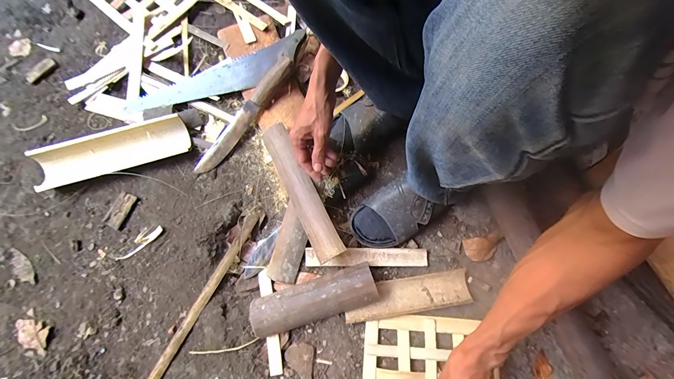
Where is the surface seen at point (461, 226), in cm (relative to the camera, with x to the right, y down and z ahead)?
(24.6, 7.4, 57.6)

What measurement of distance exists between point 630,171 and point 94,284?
773 mm

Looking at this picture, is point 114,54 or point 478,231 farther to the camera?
point 114,54

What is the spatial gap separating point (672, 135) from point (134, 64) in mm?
859

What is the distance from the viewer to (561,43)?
0.412ft

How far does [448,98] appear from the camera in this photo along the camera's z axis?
0.577 ft

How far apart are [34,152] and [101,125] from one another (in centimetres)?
12.4

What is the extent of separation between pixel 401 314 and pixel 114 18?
921mm

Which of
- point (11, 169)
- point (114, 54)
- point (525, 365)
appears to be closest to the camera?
point (525, 365)

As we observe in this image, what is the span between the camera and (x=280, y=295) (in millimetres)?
526

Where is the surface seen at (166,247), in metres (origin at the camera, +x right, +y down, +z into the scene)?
(-0.332, 0.112, 0.567)

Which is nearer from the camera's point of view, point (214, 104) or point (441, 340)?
point (441, 340)

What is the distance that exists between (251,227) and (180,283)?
16.4cm

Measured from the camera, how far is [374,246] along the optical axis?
554mm

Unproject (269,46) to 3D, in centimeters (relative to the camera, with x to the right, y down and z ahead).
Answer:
(-15.3, -32.6, 66.0)

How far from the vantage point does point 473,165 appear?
9.38 inches

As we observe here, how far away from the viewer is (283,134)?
1.893 ft

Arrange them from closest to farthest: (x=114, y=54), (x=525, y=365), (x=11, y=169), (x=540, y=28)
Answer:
1. (x=540, y=28)
2. (x=525, y=365)
3. (x=11, y=169)
4. (x=114, y=54)

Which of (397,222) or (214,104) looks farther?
(214,104)

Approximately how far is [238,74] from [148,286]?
0.470 m

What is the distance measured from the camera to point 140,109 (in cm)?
62.7

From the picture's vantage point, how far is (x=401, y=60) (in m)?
0.397

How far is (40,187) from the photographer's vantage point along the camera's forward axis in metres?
0.542
